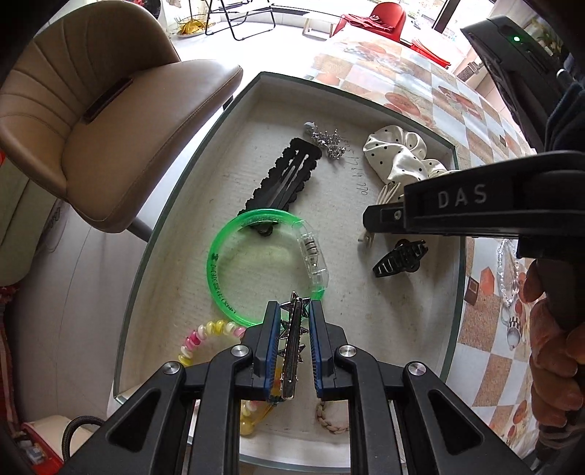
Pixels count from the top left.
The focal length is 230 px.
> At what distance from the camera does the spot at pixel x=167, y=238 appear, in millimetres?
129 millimetres.
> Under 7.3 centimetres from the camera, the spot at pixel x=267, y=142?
No.
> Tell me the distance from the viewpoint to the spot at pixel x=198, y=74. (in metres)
0.370 metres.
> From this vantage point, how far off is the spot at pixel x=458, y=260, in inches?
5.6 inches.
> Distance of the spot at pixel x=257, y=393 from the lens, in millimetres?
66 millimetres.
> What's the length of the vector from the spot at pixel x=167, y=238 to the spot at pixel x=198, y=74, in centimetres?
48.7 centimetres.
